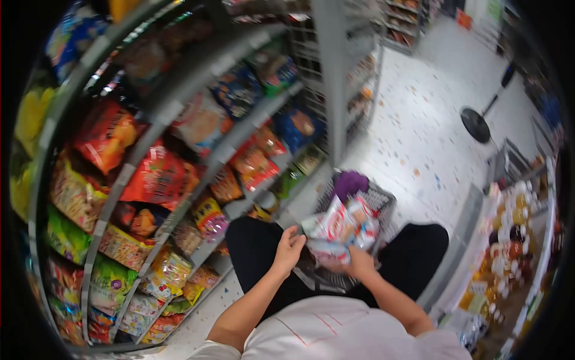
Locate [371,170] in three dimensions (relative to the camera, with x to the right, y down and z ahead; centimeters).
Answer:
(46.0, -5.2, 98.2)

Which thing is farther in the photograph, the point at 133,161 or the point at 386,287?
the point at 386,287

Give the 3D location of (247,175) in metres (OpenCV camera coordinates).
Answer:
(-0.161, -0.015, 0.669)

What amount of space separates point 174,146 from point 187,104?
138mm

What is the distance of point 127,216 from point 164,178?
16.2cm

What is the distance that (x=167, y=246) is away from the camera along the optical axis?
55.9 centimetres

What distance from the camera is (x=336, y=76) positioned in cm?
46.0

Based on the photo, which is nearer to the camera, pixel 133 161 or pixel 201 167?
pixel 133 161

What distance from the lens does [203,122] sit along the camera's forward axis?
439 mm

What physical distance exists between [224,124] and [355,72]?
1.516 feet

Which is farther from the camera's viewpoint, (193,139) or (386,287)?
(193,139)

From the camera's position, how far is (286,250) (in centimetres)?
42.4

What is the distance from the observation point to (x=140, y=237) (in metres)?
0.381

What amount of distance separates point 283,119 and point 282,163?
168mm

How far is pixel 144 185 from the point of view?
308 mm

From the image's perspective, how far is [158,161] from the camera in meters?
0.312

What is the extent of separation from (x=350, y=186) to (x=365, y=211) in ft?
0.420

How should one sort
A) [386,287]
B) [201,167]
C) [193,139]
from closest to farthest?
1. [386,287]
2. [193,139]
3. [201,167]

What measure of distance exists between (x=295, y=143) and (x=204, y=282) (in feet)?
2.546

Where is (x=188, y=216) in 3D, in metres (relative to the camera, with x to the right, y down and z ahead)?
(-0.387, 0.139, 0.610)

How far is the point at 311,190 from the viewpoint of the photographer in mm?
1036

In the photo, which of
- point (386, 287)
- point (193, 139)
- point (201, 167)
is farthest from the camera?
point (201, 167)

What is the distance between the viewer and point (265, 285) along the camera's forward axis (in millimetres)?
359
